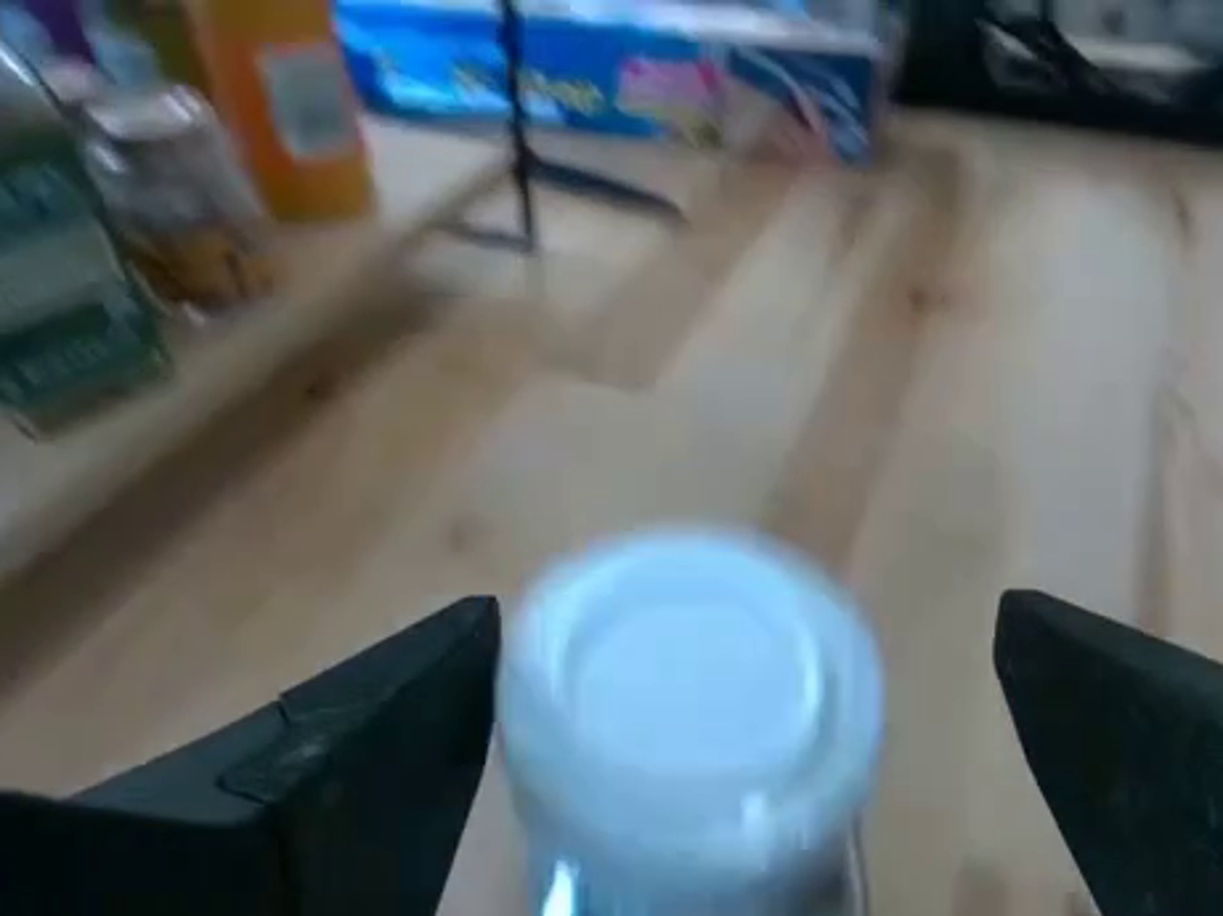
1. Does a 3 centimetres opening suffice to grasp the white lid across its width? Answer yes or no.
no
